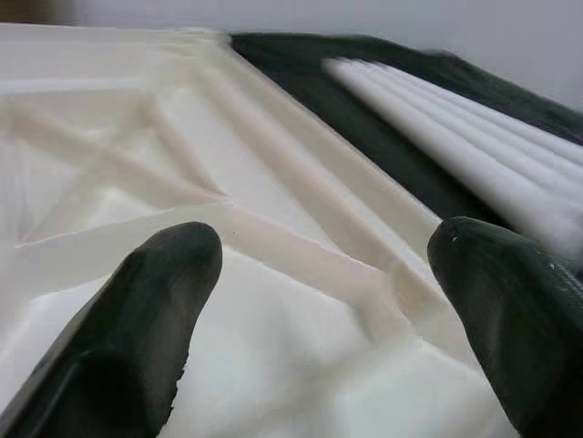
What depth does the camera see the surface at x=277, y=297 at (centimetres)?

19.5 centimetres

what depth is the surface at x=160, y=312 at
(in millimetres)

66 millimetres

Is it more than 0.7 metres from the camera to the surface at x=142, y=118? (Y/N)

N

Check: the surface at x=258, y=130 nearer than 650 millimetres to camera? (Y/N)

Y

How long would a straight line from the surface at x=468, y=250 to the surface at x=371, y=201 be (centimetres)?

18.4 centimetres

